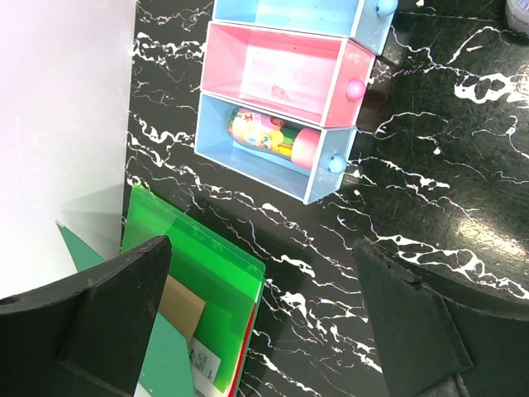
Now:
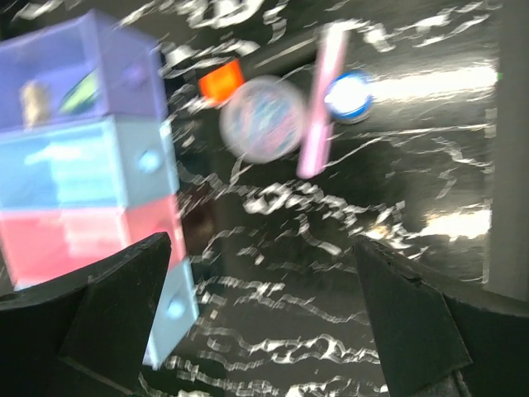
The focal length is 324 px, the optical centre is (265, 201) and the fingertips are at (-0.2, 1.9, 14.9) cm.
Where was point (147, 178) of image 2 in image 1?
[373, 20]
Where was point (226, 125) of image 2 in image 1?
out of view
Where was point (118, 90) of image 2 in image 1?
out of view
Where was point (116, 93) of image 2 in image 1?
out of view
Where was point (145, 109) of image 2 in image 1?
out of view
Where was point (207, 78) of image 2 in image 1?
out of view
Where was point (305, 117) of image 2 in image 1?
out of view
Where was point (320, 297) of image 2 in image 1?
[488, 209]
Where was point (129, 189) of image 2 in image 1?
[359, 23]
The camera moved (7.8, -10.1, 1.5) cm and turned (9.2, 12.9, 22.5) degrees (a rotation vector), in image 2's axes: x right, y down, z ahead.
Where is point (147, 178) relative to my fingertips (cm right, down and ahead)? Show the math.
In image 1: (373, 20)
Lens distortion: small
Corrected for the turn = (373, 20) rotated by (-9.2, -12.9, -22.5) degrees = (234, 75)
Disparity in y = 75 − 178 = -103 px
Pixels from centre = 75 − 201 = -126 px
Depth = (focal length × move down − pixels from centre × move ahead) / disparity = (324 × (-10.1) − (-126) × 1.5) / (-103) = (-3272.4 − (-189)) / (-103) = -3083.4 / (-103) = 29.9 cm
Right of the camera = (x − centre x) × depth / focal length = (147 − 265) × 29.9 / 324 = -10.9 cm
Down from the camera = (y − centre y) × depth / focal length = (178 − 201) × 29.9 / 324 = -2.1 cm
From the fingertips = (right, down, depth) − fingertips = (-10.9, -2.1, 29.9) − (-0.2, 1.9, 14.9) = (-10.7, -4.0, 15.0) cm
Between the fingers? no
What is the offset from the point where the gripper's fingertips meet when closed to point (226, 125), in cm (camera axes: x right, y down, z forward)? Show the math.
In image 1: out of view, so can't triangulate
Depth ≈ 24.6 cm
Right of the camera = (x − centre x) × depth / focal length = (226 − 265) × 24.6 / 324 = -3.0 cm
Down from the camera = (y − centre y) × depth / focal length = (125 − 201) × 24.6 / 324 = -5.8 cm
From the fingertips = (right, down, depth) − fingertips = (-3.0, -5.8, 24.6) − (-0.2, 1.9, 14.9) = (-2.8, -7.7, 9.7) cm
Between the fingers? no
